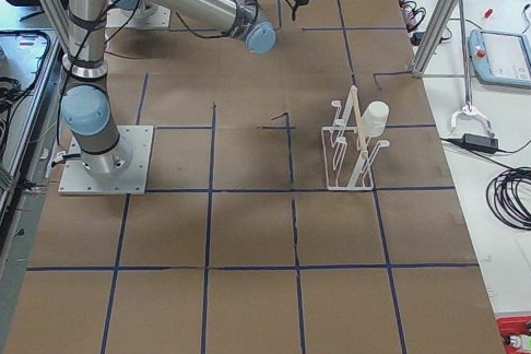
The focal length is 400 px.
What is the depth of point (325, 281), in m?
1.044
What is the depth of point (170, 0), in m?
0.842
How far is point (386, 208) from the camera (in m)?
1.148
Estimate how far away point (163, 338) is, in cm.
97.6
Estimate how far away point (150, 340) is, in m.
0.976
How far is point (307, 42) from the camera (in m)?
1.499
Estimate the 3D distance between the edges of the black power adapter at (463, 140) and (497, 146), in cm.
11.0
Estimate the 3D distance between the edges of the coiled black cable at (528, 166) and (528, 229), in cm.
22.6
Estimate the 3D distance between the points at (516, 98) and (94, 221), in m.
1.496
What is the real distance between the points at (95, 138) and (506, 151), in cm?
129.2
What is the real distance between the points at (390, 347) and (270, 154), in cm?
63.6
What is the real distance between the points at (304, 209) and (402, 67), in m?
0.693
